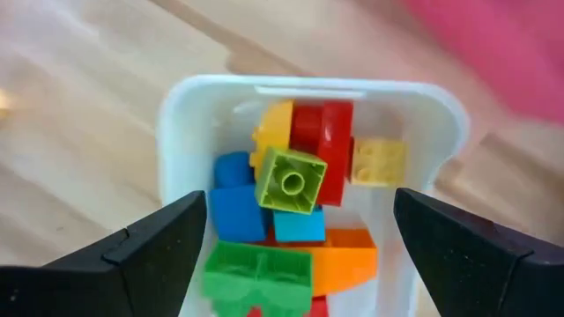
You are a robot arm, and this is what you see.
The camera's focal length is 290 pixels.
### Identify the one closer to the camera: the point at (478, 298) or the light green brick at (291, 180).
point at (478, 298)

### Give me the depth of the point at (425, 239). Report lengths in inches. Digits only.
3.5

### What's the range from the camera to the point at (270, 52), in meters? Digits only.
0.204

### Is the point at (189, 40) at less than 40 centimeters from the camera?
Yes

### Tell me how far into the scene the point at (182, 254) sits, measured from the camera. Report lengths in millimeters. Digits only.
85

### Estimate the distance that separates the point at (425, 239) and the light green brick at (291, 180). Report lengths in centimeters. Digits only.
8.8

